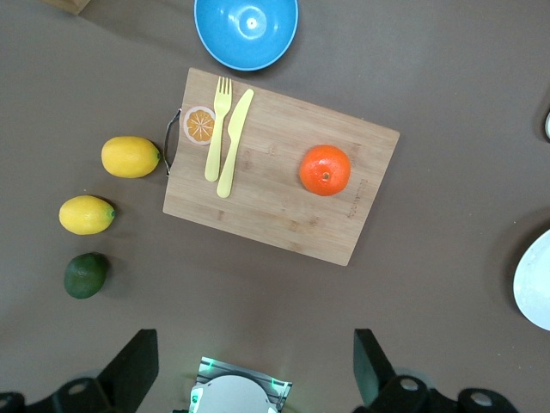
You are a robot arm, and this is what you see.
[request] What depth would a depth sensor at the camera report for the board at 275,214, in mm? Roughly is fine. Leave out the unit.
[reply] 553
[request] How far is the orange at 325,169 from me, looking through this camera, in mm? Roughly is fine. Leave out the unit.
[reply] 464
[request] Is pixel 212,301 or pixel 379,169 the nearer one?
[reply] pixel 379,169
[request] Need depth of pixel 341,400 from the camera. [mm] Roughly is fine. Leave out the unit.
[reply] 686
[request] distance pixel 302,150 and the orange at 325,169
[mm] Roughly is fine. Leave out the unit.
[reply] 69
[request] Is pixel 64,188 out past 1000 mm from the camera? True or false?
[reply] False
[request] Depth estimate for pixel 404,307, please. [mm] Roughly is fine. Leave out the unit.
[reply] 607
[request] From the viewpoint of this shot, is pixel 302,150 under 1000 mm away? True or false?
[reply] True
